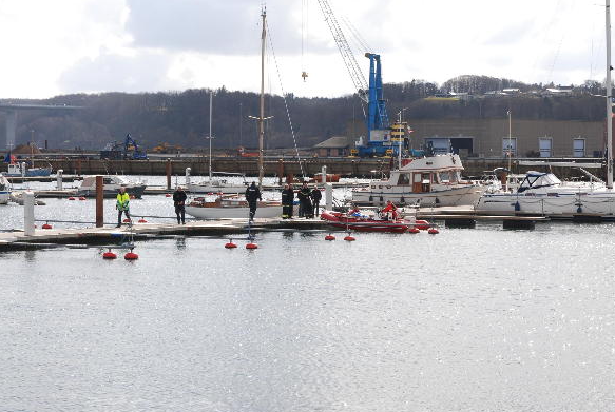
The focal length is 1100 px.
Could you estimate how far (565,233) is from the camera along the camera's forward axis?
65760 mm

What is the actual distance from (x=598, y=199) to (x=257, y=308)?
122ft

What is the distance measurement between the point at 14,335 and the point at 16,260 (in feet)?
59.5

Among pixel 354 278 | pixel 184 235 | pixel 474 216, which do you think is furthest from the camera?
pixel 474 216

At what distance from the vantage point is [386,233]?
62395 millimetres

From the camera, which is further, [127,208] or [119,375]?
[127,208]

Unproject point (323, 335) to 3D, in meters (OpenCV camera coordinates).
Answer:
(0.46, 3.78, 32.12)

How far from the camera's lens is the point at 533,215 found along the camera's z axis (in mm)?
68442

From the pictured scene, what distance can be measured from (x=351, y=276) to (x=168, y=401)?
21.4m

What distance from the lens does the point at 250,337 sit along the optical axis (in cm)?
3186

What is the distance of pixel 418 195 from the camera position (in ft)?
249

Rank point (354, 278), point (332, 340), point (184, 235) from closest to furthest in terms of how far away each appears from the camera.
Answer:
point (332, 340), point (354, 278), point (184, 235)

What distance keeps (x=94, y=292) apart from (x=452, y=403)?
19571 mm

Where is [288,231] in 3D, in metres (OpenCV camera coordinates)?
(-1.06, 1.41, 61.59)

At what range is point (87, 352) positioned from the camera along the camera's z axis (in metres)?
29.4

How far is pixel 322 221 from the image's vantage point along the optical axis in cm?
6163

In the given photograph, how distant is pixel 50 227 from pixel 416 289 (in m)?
25.9

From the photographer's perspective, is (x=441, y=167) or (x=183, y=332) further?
(x=441, y=167)

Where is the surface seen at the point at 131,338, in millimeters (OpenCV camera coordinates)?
(-5037, 3801, 31502)

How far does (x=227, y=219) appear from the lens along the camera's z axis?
64.7m

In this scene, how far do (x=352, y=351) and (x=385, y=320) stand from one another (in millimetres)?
4982

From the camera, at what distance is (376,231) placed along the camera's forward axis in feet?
202

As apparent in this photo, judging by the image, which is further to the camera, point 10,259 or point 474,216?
point 474,216
